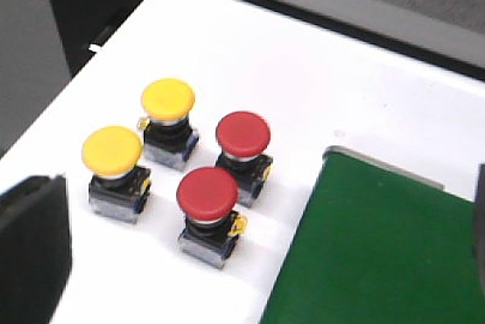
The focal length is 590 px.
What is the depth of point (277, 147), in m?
0.478
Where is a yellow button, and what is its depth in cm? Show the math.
Location: (111, 149)
Opposite edges: (83, 151), (140, 151)
Size in the image = 140 - 83 = 57 px
Real size: about 3.6 cm
Depth = focal length * real size / size in the image = 590 * 3.6 / 57 = 37.3 cm
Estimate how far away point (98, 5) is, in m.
0.713
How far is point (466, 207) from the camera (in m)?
0.379
